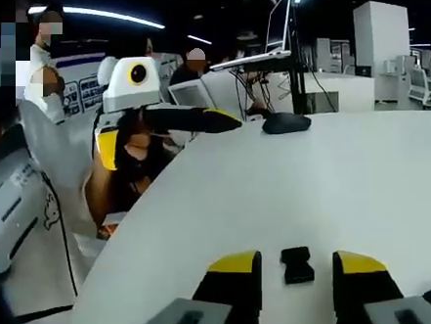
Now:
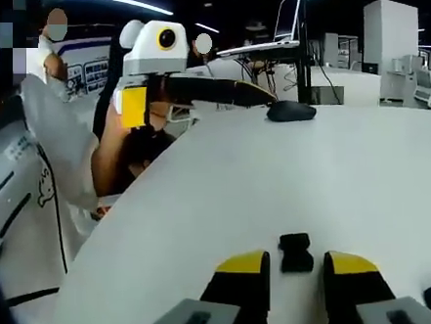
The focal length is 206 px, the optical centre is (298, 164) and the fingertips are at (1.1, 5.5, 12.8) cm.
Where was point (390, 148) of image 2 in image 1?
[386, 153]
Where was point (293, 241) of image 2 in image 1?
[294, 254]
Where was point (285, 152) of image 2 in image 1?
[282, 163]
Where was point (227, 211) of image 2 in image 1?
[227, 226]
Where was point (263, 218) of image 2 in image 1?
[263, 231]
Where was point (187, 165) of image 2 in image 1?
[187, 182]
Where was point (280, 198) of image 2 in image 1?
[278, 210]
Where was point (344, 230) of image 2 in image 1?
[343, 238]
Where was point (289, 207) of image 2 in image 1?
[287, 217]
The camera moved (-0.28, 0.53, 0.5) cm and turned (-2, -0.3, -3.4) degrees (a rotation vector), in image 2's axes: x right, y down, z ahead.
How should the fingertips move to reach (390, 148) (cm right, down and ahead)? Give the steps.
In image 1: (386, 153)
Lens distortion: small
Without the rotation = (386, 153) rotated by (2, 0.3, 3.4) degrees = (388, 151)
Disparity in y = 151 - 148 = 3 px, too small to triangulate
Depth by eye ~ 28.9 cm
Right of the camera ~ 13.9 cm
Down from the camera ~ -2.5 cm
From the fingertips = (right, down, depth) - fingertips = (13.9, -2.5, 28.9) - (1.1, 5.5, 12.8) = (12.8, -8.0, 16.1) cm
Is that point where the fingertips would close? no
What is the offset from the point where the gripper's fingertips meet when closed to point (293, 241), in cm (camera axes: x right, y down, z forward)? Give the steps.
In image 1: (294, 254)
Lens distortion: small
Without the rotation = (294, 254) rotated by (2, 0.3, 3.4) degrees = (290, 245)
Disparity in y = 245 - 241 = 4 px, too small to triangulate
Depth by eye ~ 13.7 cm
Right of the camera ~ -0.3 cm
Down from the camera ~ 5.3 cm
From the fingertips = (right, down, depth) - fingertips = (-0.3, 5.3, 13.7) - (1.1, 5.5, 12.8) = (-1.4, -0.2, 0.9) cm
Is that point where the fingertips would close? maybe
